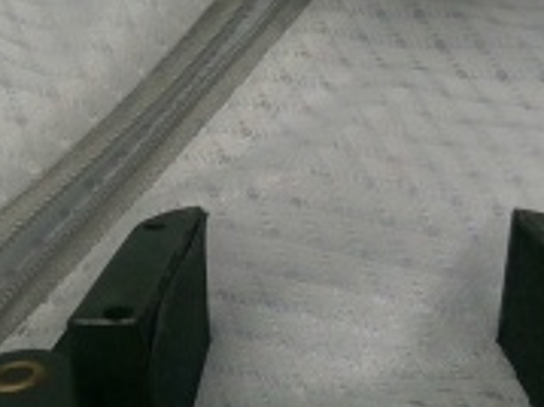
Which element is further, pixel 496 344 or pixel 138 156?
pixel 138 156

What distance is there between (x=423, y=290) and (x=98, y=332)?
0.233 feet

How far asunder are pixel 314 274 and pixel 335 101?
0.138 ft

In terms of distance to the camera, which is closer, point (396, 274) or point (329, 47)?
point (396, 274)

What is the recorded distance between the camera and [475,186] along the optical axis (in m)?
0.133

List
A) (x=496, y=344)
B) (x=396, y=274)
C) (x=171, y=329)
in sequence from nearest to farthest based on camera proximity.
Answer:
1. (x=171, y=329)
2. (x=496, y=344)
3. (x=396, y=274)

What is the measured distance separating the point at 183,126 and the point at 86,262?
0.039 meters

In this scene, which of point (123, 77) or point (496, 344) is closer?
point (496, 344)

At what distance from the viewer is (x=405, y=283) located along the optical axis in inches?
4.85

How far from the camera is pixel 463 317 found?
0.112 meters

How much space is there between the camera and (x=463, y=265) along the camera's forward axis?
0.396 ft

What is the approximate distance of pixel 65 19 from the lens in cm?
15.1

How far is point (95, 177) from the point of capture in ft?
0.454

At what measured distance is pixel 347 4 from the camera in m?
0.159

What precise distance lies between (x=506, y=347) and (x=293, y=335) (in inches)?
1.53

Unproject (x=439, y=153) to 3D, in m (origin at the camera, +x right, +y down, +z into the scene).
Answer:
(0.035, -0.010, 0.137)

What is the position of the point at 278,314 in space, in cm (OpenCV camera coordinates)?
(0.1, 2.0, 12.1)

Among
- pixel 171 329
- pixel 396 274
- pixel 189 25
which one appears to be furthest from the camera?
pixel 189 25

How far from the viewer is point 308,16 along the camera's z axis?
6.24 inches

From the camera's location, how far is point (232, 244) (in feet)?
0.420

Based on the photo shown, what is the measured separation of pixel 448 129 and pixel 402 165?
1.4 centimetres

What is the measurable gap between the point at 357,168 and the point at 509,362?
53 millimetres

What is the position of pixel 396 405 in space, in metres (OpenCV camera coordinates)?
(0.021, 0.034, 0.110)
